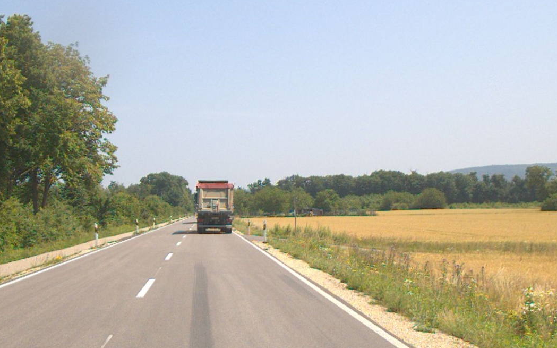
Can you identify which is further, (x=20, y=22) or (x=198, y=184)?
(x=198, y=184)

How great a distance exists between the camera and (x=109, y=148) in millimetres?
76613

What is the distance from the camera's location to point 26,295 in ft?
53.5

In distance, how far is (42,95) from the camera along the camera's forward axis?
55.4m

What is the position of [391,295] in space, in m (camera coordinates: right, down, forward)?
(1.94, 1.99, 14.81)

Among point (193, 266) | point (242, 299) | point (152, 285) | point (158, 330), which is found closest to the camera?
point (158, 330)

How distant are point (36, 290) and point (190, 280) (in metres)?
3.43

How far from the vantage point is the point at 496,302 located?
557 inches

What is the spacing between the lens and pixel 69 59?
74849 millimetres

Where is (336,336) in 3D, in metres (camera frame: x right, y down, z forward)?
(0.72, 1.94, 10.75)

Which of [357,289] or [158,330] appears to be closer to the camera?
[158,330]

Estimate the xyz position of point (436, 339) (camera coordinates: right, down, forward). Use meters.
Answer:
(2.03, 2.02, 11.10)

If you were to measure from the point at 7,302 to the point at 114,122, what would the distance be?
61.0 meters

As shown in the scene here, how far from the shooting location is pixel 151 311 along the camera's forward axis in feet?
43.4

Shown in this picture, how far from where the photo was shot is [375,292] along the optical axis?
17.0m

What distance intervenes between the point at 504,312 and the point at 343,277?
8677 mm

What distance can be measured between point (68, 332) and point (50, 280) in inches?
373

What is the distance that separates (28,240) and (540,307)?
36336mm

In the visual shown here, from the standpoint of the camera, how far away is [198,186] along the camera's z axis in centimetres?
5960

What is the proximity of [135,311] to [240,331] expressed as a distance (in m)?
2.59

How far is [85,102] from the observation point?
7316 cm

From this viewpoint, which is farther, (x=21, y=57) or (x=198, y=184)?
(x=198, y=184)

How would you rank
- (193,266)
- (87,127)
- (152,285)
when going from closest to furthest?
(152,285) → (193,266) → (87,127)
